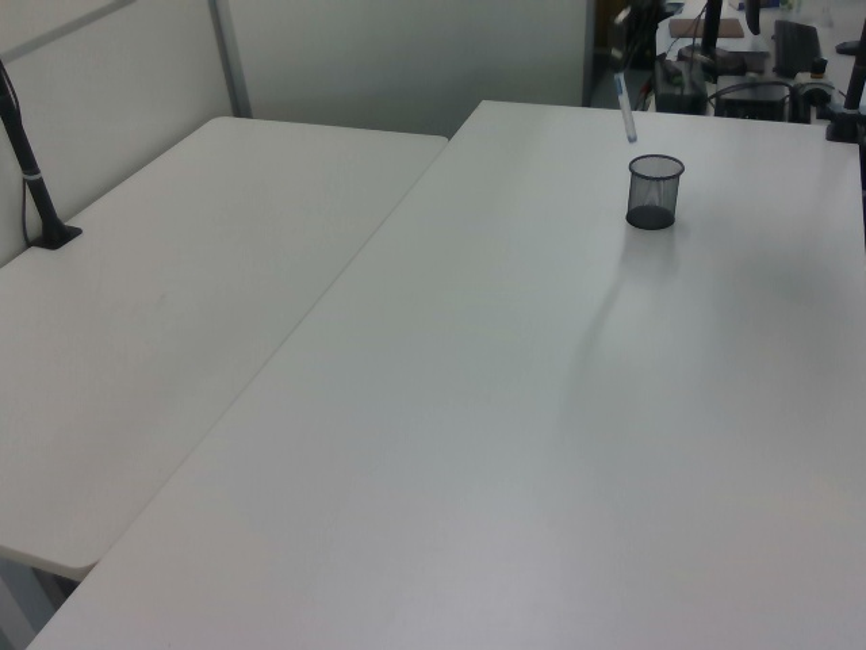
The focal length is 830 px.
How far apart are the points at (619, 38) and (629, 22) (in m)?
0.029
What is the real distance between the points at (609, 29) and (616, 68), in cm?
7.9
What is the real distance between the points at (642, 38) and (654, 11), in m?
0.051
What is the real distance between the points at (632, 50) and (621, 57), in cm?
2.8
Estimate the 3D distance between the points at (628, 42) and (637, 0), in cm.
7.1
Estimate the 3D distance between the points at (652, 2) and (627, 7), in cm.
3.9
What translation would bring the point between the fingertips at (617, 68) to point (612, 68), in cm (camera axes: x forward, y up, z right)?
-1.7, -0.5, -1.2
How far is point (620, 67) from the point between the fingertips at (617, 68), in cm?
2.2
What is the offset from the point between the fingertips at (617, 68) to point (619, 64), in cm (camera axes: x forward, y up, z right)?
-2.4, -0.1, -0.3
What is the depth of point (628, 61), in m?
1.319
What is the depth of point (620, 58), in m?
1.293
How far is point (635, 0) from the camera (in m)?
1.212
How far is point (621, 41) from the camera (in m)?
1.244
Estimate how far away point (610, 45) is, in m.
1.271
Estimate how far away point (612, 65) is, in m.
1.306
